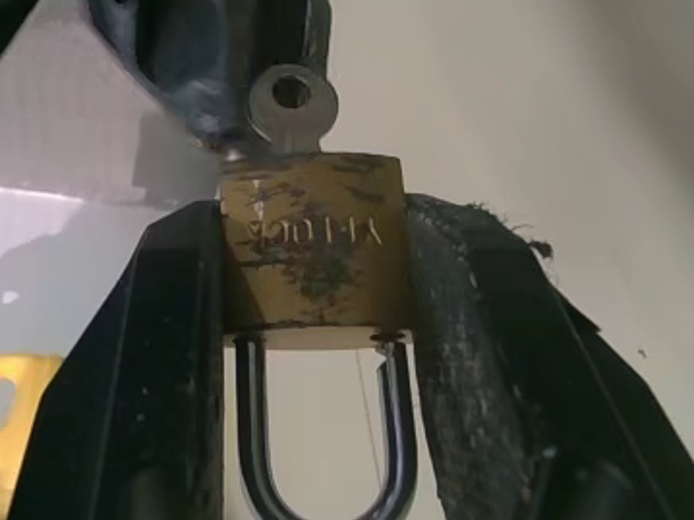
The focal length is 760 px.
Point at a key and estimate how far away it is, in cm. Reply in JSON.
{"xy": [287, 107], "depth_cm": 10.4}
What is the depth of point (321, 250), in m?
0.091
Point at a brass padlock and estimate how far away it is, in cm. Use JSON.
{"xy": [316, 246], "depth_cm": 9.1}
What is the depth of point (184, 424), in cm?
6.1
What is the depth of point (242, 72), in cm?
10.2
